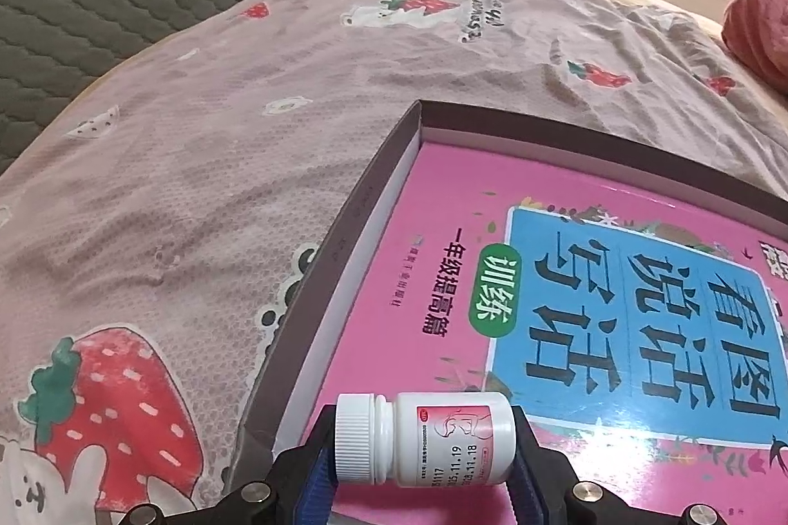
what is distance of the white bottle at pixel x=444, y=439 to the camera 9.6 cm
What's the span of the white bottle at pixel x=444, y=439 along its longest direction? 4.6 cm
